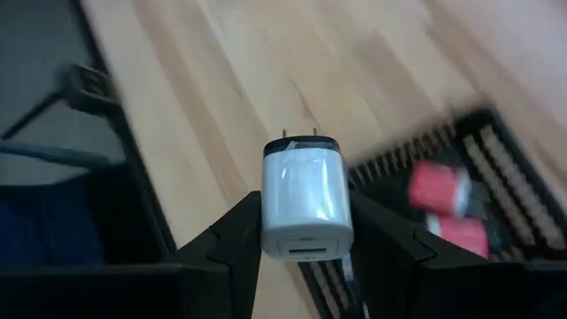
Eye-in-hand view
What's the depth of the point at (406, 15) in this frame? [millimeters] 254
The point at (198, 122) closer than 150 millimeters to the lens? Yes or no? No.
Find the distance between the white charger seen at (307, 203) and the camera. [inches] 3.5
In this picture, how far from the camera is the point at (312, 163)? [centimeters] 9.6
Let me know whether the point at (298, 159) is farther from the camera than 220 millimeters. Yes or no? No.
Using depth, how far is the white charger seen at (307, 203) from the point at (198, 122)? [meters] 0.249
